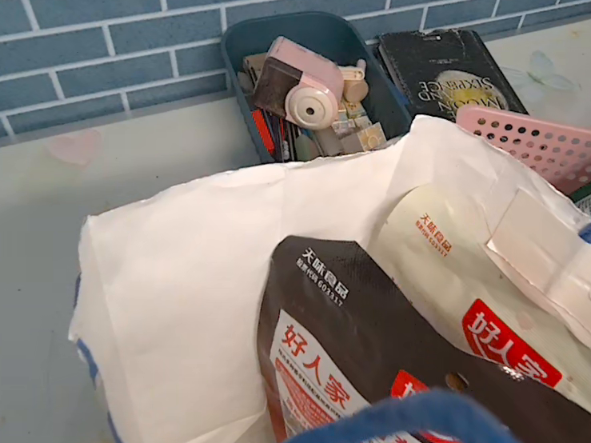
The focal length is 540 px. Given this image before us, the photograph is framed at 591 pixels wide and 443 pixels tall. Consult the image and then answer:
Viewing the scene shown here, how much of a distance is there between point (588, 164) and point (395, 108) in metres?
0.23

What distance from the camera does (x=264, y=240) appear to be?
0.24 m

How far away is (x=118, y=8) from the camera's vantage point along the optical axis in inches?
22.18

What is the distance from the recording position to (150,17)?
58.2 cm

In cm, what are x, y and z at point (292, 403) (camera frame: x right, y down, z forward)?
(0.1, 8.3, 26.6)

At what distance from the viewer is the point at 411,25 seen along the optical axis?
2.385ft

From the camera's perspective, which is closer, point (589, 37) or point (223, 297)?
point (223, 297)

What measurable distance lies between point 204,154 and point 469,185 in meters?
0.39

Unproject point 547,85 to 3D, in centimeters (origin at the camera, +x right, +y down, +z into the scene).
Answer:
(35.3, -17.6, 69.9)

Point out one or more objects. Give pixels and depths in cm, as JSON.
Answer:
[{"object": "bag", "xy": [184, 293], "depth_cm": 23.7}]

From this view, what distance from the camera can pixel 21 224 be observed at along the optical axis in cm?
54.9

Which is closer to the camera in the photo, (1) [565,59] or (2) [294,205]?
(2) [294,205]

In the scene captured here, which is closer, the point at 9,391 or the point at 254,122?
the point at 9,391

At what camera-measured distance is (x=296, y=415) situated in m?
0.27

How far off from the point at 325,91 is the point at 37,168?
30.2 cm

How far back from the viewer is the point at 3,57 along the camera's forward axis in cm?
55.7

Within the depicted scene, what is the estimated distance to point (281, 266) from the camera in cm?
24.0

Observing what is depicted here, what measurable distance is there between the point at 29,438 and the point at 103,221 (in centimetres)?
30.4
